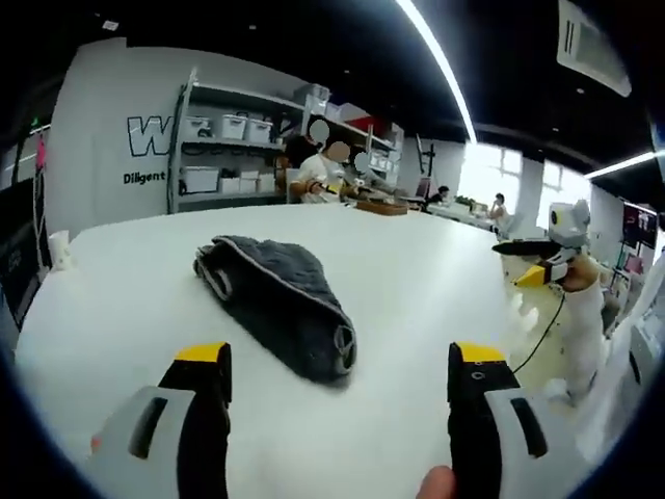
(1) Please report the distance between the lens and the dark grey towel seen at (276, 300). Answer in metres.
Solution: Seen from the camera, the dark grey towel seen at (276, 300) lies at a depth of 0.27 m.
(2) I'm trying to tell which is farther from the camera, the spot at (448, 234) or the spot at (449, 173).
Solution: Of the two, the spot at (448, 234) and the spot at (449, 173), the farther is the spot at (449, 173).
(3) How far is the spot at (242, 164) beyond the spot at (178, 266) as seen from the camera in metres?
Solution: The range offset of the spot at (242, 164) beyond the spot at (178, 266) is 2.25 m.
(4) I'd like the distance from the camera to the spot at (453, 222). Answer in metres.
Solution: The spot at (453, 222) is at a depth of 1.70 m.
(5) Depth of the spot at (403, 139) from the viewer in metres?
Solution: From where the picture was taken, the spot at (403, 139) is about 5.57 m away.
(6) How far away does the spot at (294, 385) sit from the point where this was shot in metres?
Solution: The distance from the camera to the spot at (294, 385) is 0.19 m.
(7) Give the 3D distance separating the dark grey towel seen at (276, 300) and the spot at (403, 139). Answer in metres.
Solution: The dark grey towel seen at (276, 300) and the spot at (403, 139) sit about 6.53 m from each other.
